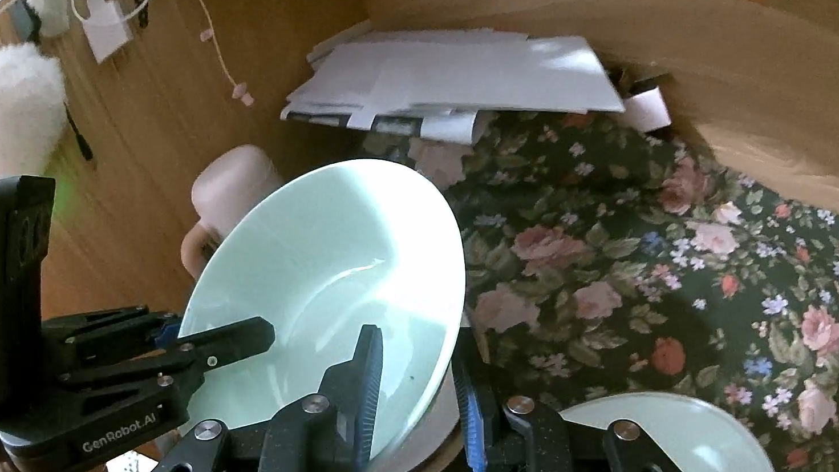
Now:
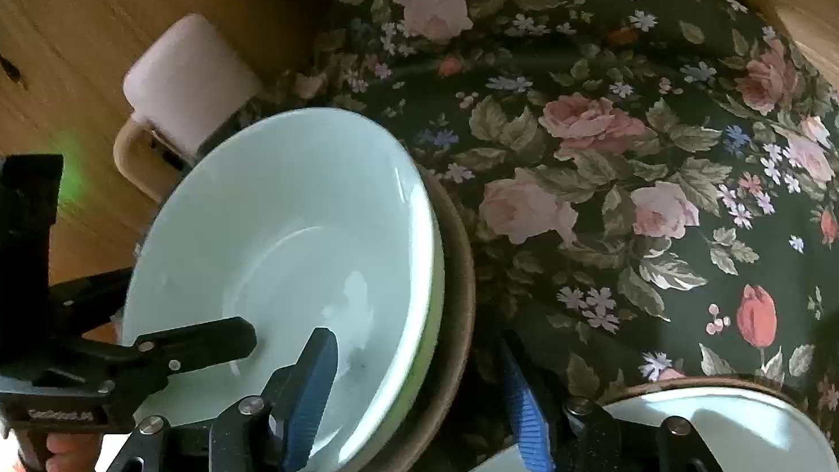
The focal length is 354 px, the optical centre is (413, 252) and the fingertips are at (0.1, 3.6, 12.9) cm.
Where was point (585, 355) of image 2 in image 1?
[550, 392]
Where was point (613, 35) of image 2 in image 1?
[563, 180]
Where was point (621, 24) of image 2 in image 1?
[569, 172]
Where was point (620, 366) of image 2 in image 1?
[573, 396]
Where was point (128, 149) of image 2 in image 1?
[194, 251]
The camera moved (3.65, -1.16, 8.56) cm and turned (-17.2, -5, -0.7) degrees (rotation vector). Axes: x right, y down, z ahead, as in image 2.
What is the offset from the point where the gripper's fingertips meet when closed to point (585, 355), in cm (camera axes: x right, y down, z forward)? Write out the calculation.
Same point in image 1: (550, 392)
Lens distortion: too large to triangulate
Depth by eye ~ 11.9 cm
Right of the camera ~ 6.6 cm
Down from the camera ~ 3.9 cm
From the fingertips = (right, down, depth) - fingertips = (6.6, 3.9, 11.9) - (0.1, 3.6, 12.9) = (6.5, 0.3, -1.0) cm
Between the fingers? no
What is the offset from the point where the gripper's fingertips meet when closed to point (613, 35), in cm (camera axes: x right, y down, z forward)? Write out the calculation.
Same point in image 1: (563, 180)
Lens distortion: too large to triangulate
Depth by eye ~ 15.4 cm
Right of the camera ~ 11.8 cm
Down from the camera ~ -12.8 cm
From the fingertips = (right, down, depth) - fingertips = (11.8, -12.8, 15.4) - (0.1, 3.6, 12.9) = (11.7, -16.4, 2.5) cm
Between the fingers? no
